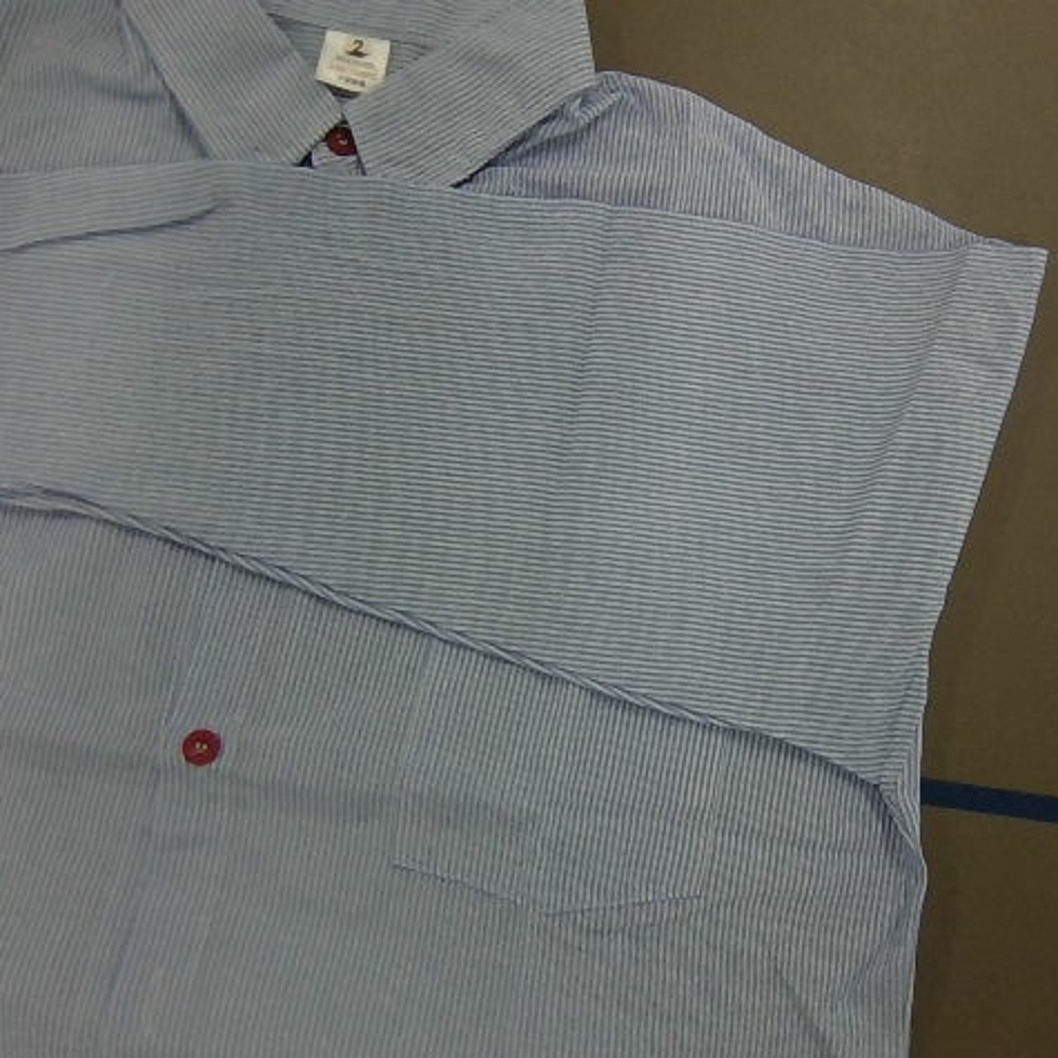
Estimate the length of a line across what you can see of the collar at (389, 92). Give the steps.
Physical size ~ 15.7 cm
Edge pixels: (172, 92), (575, 92)
Size in the image = 575 - 172 = 403 px
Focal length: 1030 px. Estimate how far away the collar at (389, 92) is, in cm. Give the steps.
Depth = focal length * physical size / size in the image = 1030 * 15.7 / 403 = 40.1 cm
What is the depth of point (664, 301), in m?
0.41
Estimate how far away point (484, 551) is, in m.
0.39
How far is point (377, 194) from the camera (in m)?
0.40
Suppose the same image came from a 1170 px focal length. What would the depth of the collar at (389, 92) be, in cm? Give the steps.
Depth = focal length * physical size / size in the image = 1170 * 15.7 / 403 = 45.6 cm
